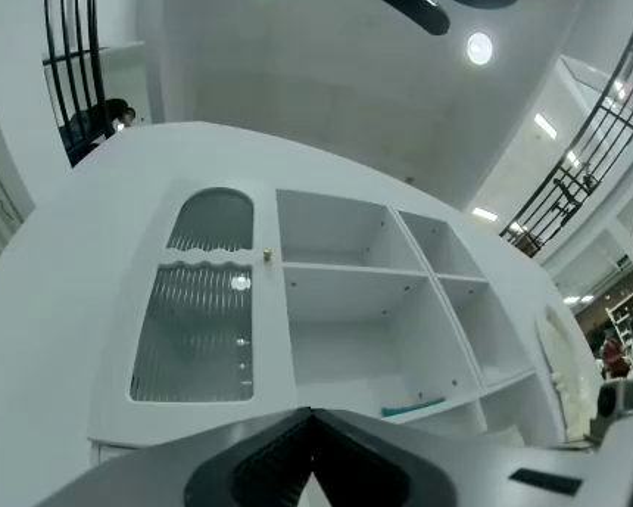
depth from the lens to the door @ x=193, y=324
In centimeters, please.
31.1 cm.

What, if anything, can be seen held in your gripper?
Nothing can be seen held in the gripper.

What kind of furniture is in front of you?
A white cabinet with open shelves

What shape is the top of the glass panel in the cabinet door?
Arched

